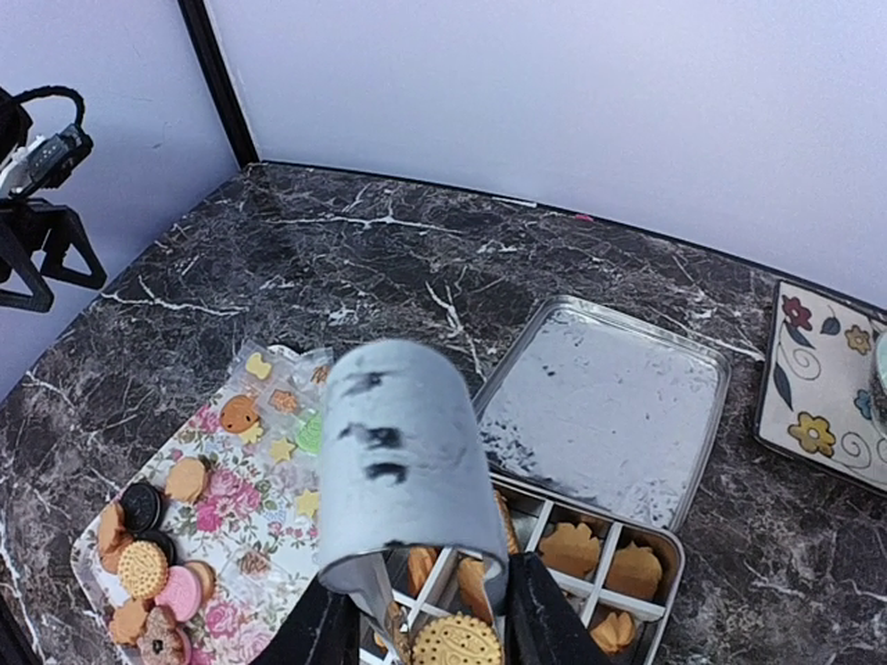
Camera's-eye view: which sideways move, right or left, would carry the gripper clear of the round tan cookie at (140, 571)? right
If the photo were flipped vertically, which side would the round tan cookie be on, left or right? left
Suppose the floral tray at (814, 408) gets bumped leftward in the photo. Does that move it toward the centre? yes
